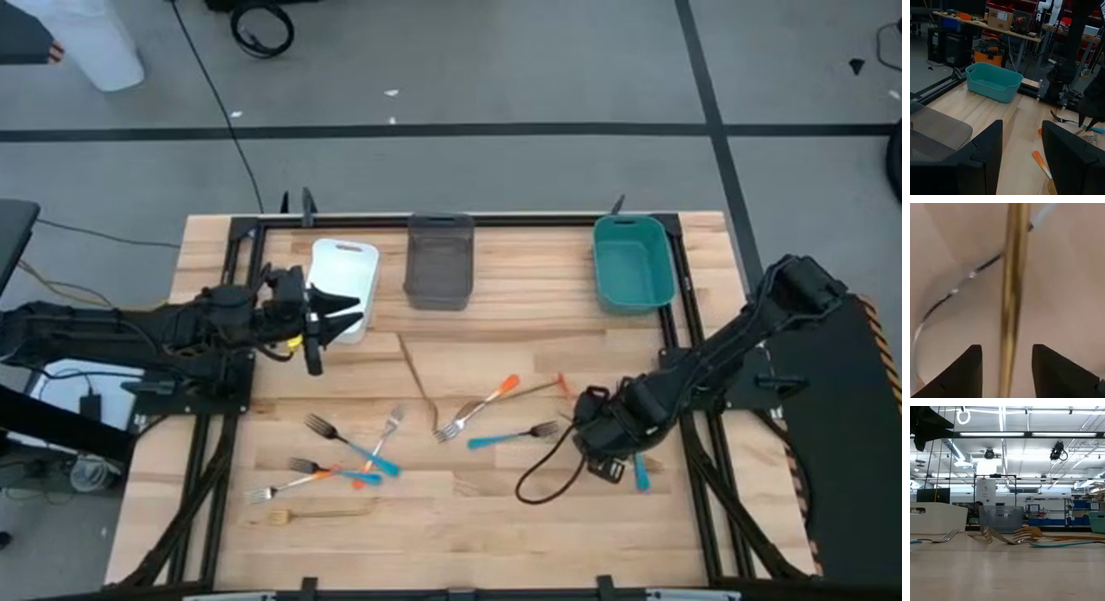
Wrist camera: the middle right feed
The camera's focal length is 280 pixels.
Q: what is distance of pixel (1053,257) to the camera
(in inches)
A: 4.6
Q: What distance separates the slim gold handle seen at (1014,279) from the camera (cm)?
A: 11.7
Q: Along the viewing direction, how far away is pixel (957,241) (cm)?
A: 11.1
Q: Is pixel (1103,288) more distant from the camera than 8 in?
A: no
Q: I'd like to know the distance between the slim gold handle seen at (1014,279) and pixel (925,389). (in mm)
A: 63
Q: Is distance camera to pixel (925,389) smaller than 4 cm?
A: no
